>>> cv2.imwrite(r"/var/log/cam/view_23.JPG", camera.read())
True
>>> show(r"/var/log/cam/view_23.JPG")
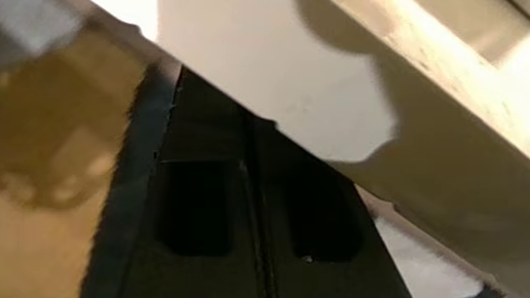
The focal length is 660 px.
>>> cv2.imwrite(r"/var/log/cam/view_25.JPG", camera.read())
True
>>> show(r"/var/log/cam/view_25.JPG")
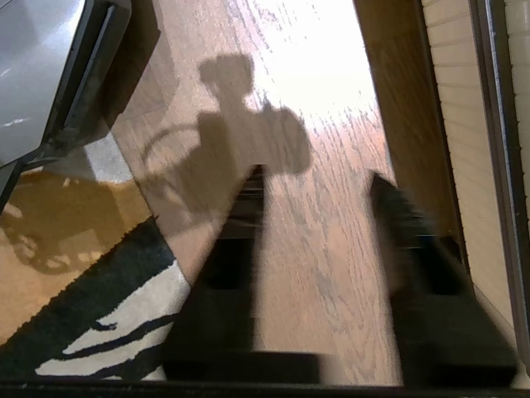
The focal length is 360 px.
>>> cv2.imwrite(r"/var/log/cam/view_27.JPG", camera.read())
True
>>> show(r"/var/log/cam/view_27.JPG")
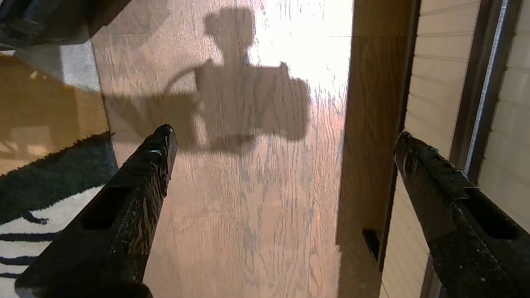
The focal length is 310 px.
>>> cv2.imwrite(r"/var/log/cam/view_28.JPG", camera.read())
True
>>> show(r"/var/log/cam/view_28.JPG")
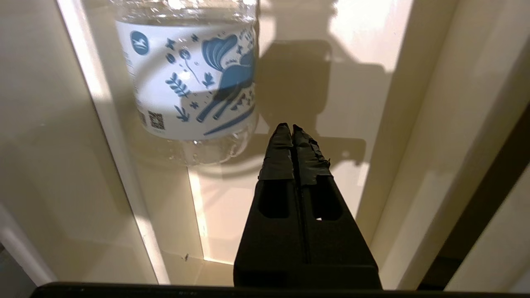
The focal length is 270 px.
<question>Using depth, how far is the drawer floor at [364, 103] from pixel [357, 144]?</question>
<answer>5.1 centimeters</answer>
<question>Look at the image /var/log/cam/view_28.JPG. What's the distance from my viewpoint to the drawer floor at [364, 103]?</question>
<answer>27.8 centimeters</answer>
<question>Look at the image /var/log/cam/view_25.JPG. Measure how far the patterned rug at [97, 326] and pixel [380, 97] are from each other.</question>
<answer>62.2 centimeters</answer>
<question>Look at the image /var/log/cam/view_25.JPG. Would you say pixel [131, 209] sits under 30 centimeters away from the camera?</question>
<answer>no</answer>
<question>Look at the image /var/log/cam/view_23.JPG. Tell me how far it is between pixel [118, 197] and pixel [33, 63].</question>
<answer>17.5 centimeters</answer>
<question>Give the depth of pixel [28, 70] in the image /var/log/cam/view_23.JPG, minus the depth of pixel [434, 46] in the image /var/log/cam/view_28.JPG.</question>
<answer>34.8 centimeters</answer>
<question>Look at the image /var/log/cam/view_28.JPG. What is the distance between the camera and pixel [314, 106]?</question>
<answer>28.5 centimeters</answer>
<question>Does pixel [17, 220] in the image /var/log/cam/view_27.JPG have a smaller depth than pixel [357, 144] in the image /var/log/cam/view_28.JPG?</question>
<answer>no</answer>
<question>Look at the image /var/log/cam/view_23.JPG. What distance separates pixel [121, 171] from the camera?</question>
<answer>65.7 centimeters</answer>
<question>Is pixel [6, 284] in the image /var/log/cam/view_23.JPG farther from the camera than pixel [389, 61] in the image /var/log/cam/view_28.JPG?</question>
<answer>yes</answer>
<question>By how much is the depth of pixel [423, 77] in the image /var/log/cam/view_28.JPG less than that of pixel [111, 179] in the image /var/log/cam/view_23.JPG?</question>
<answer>41.4 centimeters</answer>
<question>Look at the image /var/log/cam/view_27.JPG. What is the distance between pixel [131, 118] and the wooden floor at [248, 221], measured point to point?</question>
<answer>26.7 centimeters</answer>
